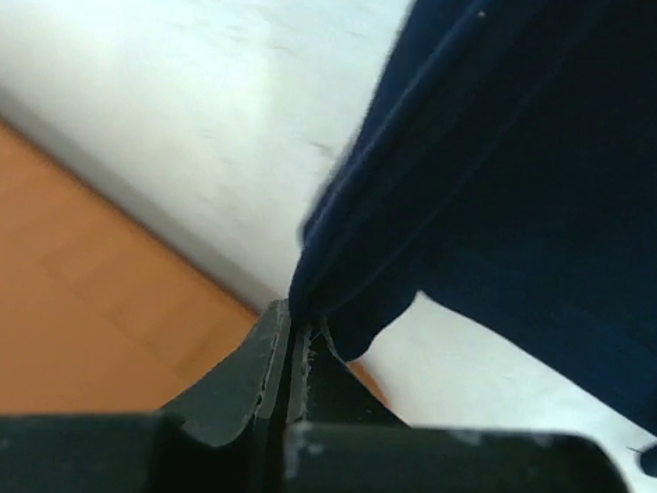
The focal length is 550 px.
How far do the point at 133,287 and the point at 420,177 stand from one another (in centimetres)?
12.1

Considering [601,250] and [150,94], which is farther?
[150,94]

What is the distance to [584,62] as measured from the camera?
13.2 centimetres

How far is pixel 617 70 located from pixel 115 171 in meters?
0.206

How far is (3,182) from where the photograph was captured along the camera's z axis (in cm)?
21.5

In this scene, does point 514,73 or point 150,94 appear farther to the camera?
point 150,94

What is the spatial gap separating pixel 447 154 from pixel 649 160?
50 millimetres

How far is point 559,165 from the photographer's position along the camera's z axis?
149 mm

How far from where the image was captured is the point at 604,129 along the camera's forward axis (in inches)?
5.47

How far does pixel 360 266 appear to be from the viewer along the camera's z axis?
0.150 metres

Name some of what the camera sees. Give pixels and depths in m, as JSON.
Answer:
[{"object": "basket wall", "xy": [11, 279], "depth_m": 0.188}, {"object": "hem", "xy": [353, 272], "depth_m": 0.149}]

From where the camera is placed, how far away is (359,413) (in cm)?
7.8

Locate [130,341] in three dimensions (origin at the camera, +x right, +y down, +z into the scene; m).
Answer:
(-0.069, 0.033, 0.190)

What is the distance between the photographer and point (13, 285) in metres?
0.187

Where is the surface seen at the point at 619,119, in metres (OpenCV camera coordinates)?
(0.071, -0.031, 0.136)

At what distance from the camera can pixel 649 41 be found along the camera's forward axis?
0.123m

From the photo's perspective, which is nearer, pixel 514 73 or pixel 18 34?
pixel 514 73

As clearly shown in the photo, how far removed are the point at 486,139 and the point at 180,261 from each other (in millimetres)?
141
